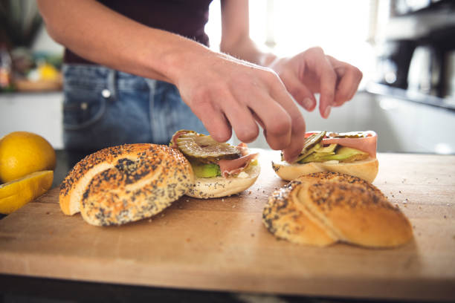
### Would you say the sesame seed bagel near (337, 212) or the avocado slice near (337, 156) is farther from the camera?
the avocado slice

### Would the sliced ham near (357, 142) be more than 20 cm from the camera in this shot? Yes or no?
yes

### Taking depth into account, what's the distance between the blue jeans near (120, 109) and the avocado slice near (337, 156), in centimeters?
28.0 cm

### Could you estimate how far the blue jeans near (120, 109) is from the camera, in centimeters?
52.5 cm

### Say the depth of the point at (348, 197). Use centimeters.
30.3 cm

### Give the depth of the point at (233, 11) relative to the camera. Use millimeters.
565 mm

